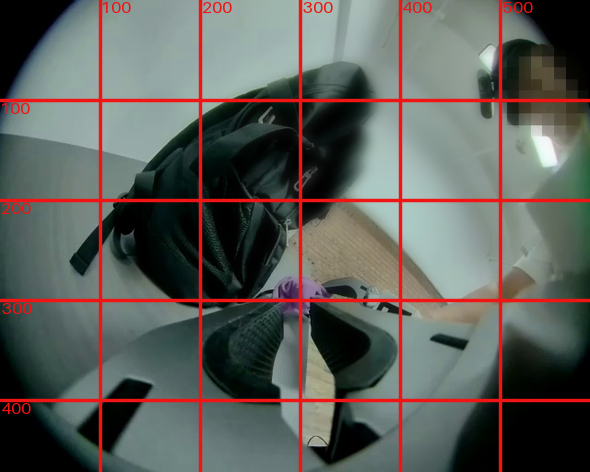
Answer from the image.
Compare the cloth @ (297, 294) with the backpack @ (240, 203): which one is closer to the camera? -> the backpack
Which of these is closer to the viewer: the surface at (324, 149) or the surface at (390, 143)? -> the surface at (324, 149)
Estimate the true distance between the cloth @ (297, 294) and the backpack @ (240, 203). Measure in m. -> 0.210 m
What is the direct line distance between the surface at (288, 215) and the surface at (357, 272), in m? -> 1.868 m
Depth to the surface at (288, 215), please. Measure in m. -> 0.215 m
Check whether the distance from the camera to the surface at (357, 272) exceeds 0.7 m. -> yes
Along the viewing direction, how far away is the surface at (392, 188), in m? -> 1.513 m
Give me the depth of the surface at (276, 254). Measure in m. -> 0.202 m
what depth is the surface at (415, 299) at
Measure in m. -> 1.670 m
